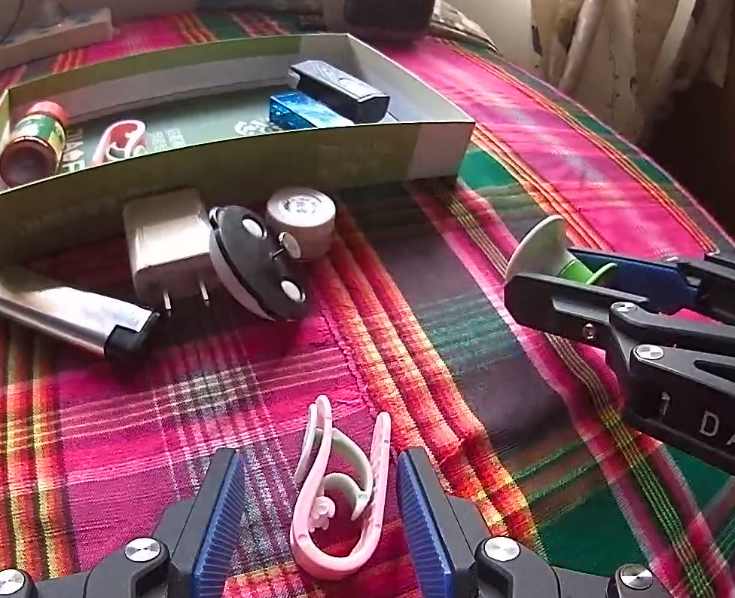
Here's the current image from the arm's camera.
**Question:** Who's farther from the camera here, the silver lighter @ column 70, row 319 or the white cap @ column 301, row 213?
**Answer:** The white cap.

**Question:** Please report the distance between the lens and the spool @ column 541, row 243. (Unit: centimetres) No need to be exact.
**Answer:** ~16 cm.

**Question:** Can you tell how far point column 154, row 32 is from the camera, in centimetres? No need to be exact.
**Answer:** ~40 cm.

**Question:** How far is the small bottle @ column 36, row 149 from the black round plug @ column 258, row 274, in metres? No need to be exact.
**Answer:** ~0.14 m.

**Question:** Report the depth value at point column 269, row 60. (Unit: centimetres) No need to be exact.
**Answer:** ~29 cm.

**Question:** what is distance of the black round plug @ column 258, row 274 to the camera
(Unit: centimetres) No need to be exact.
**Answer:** ~14 cm.

